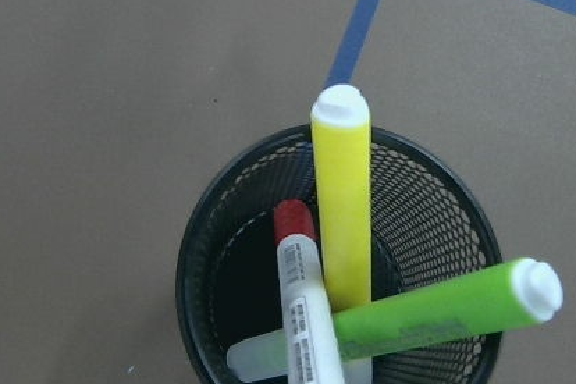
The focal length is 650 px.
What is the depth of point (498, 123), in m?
0.296
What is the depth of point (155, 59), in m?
0.296
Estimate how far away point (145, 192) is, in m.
0.275
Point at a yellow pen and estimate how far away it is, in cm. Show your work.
Pixel: (340, 112)
Edge pixels: (317, 199), (370, 196)
Span in pixels = √((370 - 317)² + (199 - 196)²) = 53 px
Actual span ≈ 1.5 cm
Depth = focal length · actual span / span in pixels = 650 · 1.5 / 53 = 18.4 cm
